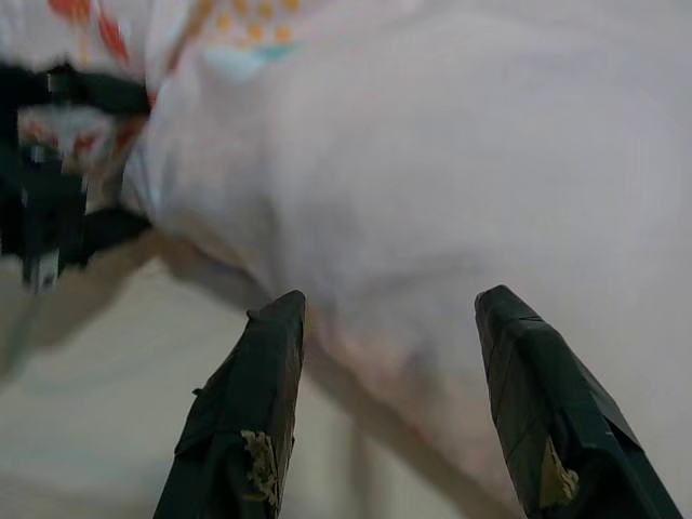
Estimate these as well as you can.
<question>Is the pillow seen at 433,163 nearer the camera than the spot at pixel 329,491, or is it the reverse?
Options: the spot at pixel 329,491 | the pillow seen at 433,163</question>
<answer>the pillow seen at 433,163</answer>
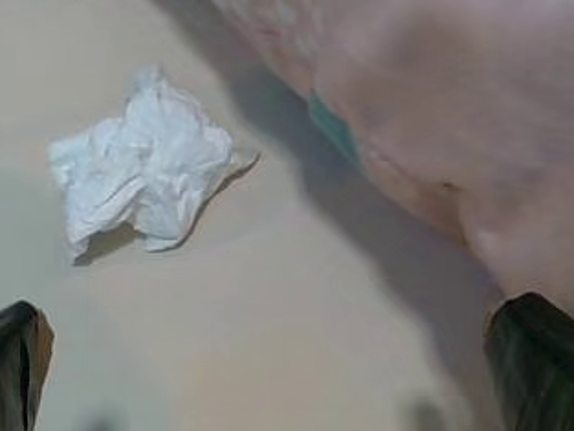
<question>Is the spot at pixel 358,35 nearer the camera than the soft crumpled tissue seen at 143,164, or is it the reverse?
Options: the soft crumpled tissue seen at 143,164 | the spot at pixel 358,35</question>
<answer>the spot at pixel 358,35</answer>
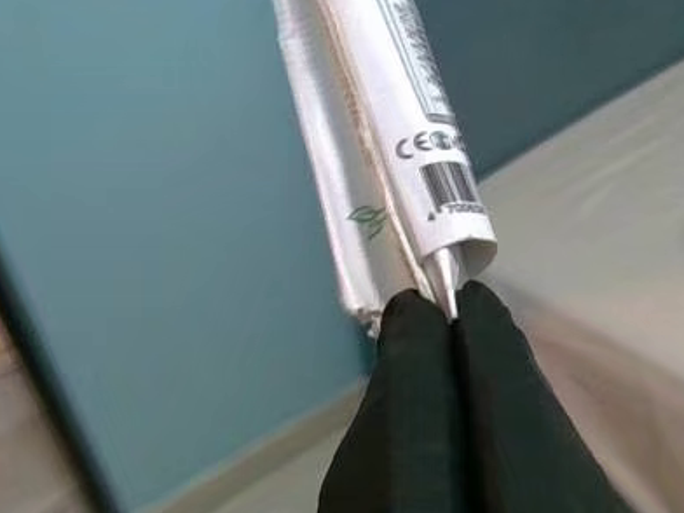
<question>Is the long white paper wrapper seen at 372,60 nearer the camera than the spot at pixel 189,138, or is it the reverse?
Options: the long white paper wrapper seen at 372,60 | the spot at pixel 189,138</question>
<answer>the long white paper wrapper seen at 372,60</answer>
